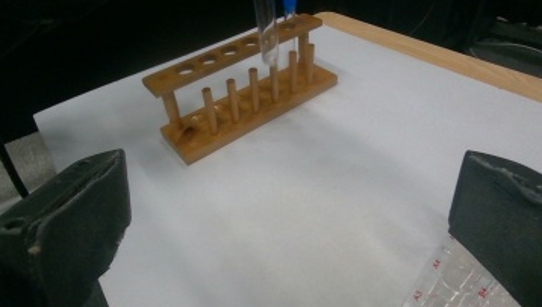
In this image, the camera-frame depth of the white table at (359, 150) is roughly 366 mm.
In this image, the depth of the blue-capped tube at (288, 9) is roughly 402 mm.
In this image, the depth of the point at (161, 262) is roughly 279 mm.
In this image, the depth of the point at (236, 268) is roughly 271 mm.
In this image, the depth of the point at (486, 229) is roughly 78 mm.
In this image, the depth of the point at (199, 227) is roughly 302 mm.
